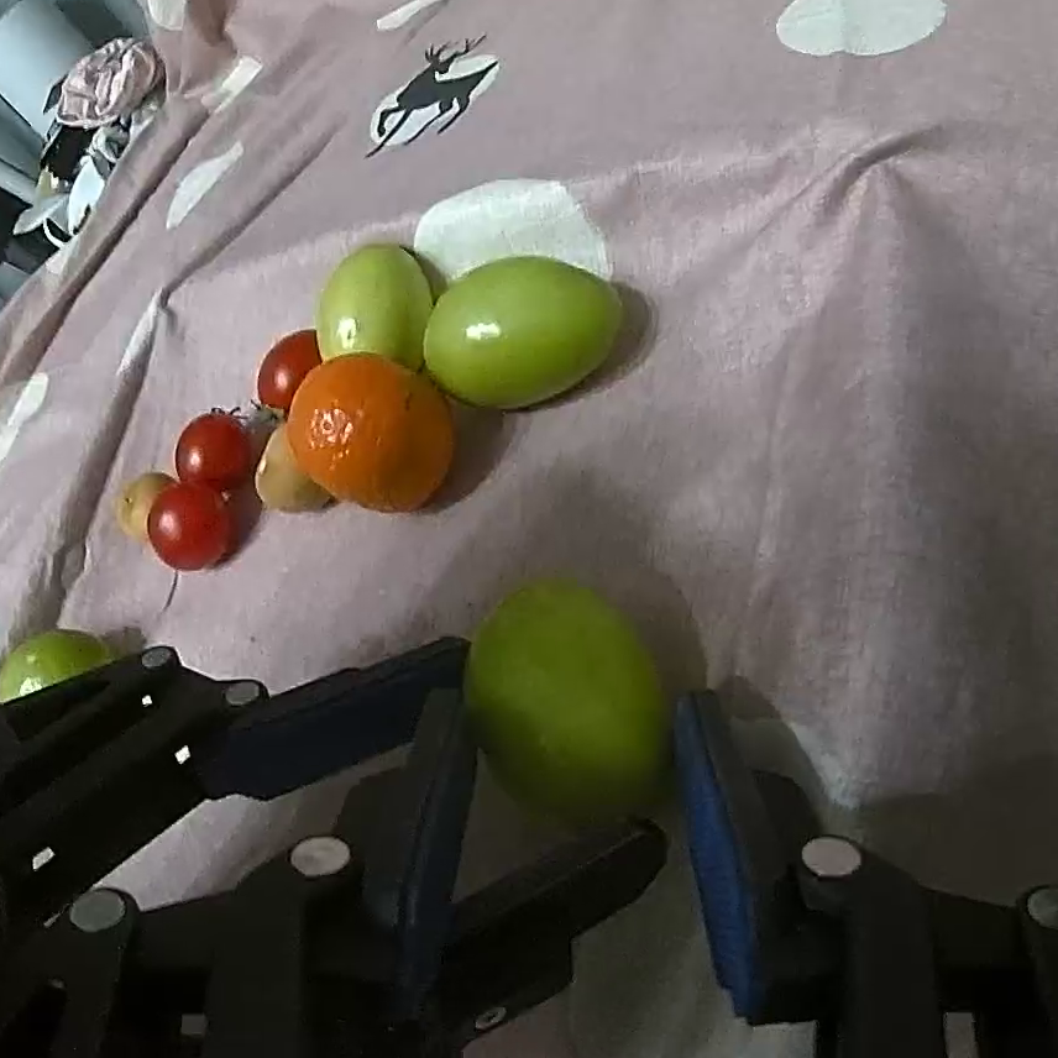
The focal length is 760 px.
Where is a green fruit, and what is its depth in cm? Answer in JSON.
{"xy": [518, 328], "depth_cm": 16.9}
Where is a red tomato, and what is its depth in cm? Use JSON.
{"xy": [189, 523], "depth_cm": 20.7}
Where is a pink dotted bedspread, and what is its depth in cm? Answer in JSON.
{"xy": [779, 26], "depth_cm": 23.1}
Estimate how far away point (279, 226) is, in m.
0.286
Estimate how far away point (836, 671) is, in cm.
10.2
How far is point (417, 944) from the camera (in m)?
0.067
